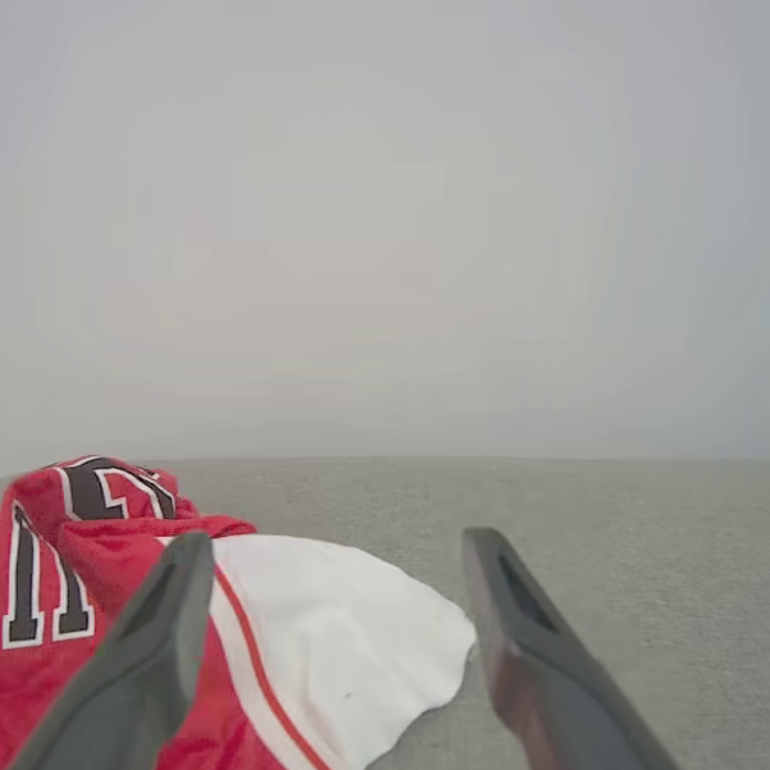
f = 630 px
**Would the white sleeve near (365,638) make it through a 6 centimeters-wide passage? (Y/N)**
N

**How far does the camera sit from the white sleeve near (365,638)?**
25.0 centimeters

